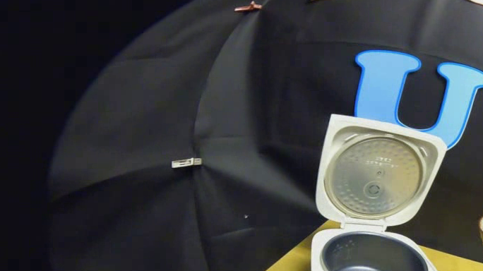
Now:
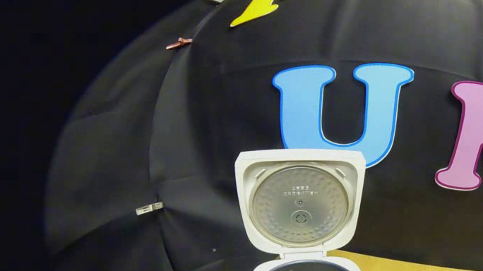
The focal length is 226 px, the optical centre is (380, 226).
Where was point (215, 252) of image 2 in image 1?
[246, 219]
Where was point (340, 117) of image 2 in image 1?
[415, 104]
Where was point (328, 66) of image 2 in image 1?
[414, 56]
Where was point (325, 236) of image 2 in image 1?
[388, 211]
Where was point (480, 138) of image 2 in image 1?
out of view
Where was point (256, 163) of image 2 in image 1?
[350, 127]
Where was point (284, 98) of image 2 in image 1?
[365, 76]
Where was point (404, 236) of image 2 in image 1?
[448, 224]
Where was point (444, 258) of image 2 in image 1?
[477, 251]
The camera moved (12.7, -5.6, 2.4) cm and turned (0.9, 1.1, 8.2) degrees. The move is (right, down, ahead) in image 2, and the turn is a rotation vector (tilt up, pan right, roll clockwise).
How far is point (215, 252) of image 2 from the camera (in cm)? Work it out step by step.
In image 1: (246, 219)
Lens distortion: too large to triangulate
Depth by eye ≈ 67.5 cm
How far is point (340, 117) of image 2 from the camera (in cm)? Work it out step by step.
In image 1: (415, 104)
Lens distortion: too large to triangulate
Depth by eye ≈ 45.8 cm
